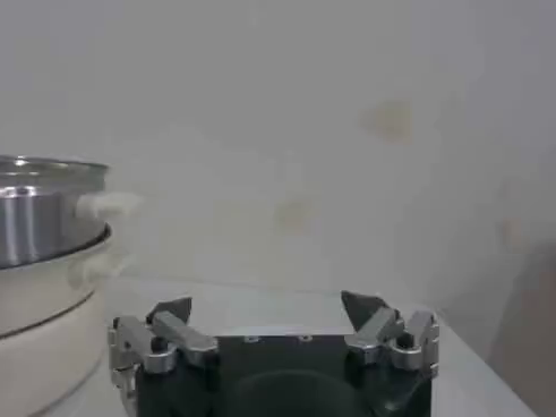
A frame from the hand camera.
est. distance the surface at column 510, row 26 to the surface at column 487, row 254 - 37.3 centimeters
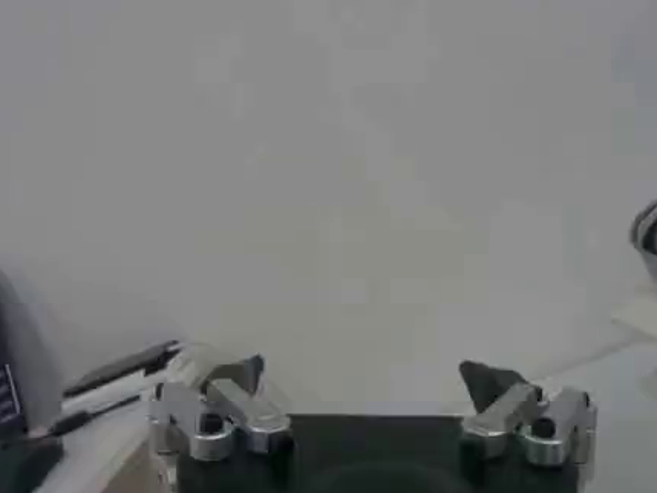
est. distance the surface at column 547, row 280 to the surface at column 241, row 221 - 41.1 centimeters
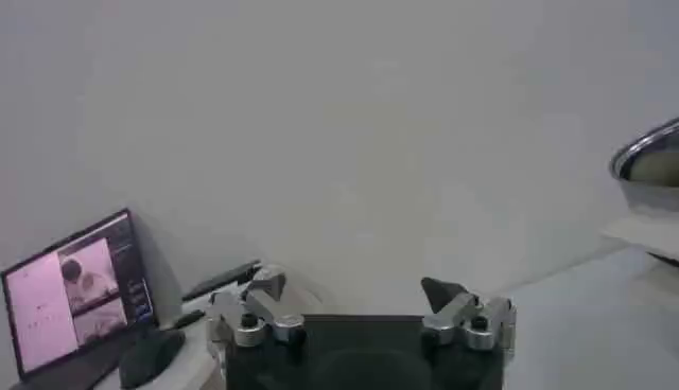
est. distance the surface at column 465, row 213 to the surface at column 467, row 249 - 6.9 centimeters
